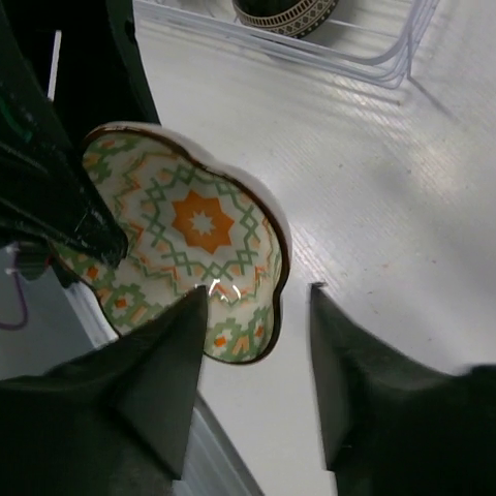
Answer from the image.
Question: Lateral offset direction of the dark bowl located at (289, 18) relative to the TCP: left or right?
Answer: right

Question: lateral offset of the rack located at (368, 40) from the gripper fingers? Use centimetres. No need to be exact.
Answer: 9 centimetres to the right

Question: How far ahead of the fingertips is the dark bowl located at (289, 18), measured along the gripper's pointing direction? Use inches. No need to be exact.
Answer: 12 inches

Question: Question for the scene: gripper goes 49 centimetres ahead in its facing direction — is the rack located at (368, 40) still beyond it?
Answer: no

